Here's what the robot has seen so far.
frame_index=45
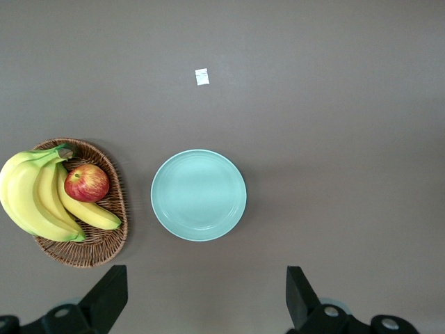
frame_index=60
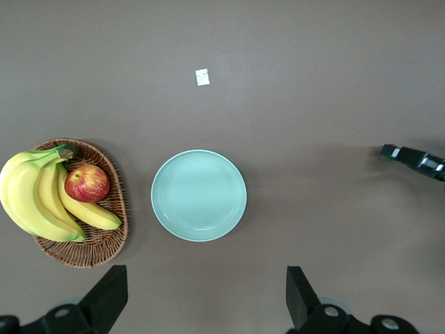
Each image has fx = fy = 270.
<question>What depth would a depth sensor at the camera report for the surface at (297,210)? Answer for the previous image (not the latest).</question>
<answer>59.0 centimeters</answer>
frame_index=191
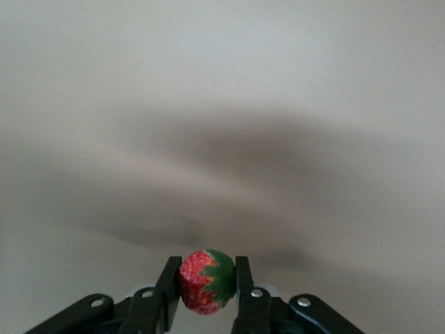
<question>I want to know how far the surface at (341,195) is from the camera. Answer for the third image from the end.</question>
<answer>58.4 centimeters</answer>
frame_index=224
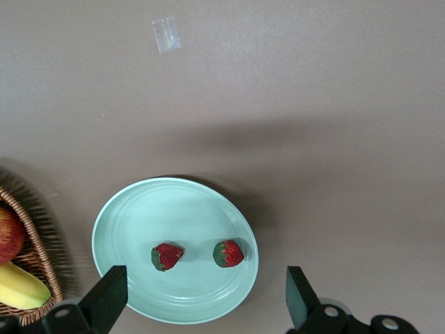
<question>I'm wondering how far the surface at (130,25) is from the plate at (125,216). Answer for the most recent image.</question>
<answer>21.0 centimeters</answer>
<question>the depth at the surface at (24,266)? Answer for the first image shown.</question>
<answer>61.2 centimeters</answer>
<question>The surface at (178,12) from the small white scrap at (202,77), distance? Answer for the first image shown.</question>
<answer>12.8 centimeters</answer>
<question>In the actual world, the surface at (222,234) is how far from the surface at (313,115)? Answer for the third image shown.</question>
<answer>9.9 centimeters</answer>
